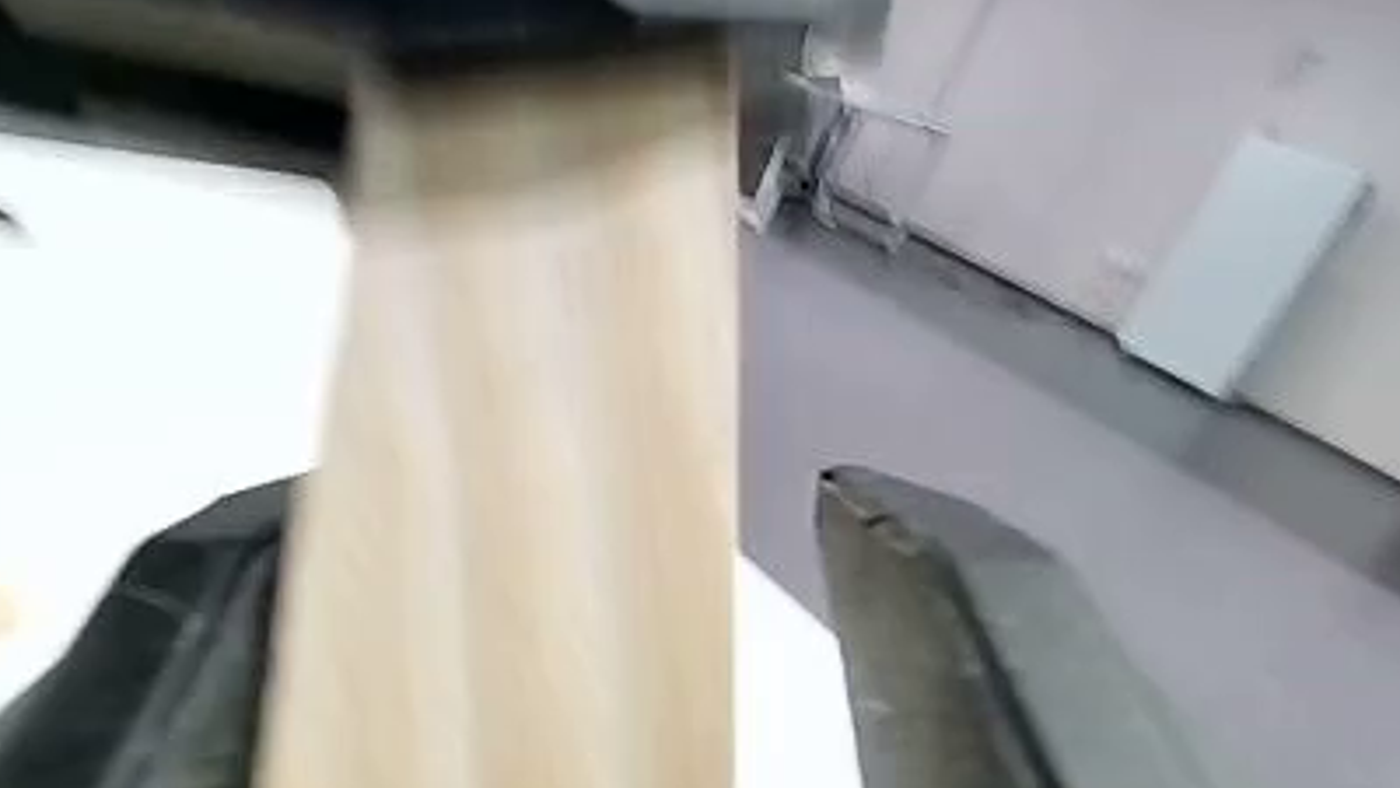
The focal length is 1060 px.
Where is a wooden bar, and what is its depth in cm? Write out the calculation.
Pixel: (512, 677)
Edge pixels: (277, 624), (732, 626)
Apparent span = sqrt((732 - 277)^2 + (626 - 624)^2) = 455 px
Physical span: about 3.1 cm
Distance from the camera = focal length * physical span / apparent span = 1060 * 3.1 / 455 = 7.2 cm
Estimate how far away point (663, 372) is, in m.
0.08
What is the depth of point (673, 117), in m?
0.08
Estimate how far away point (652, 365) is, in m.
0.08
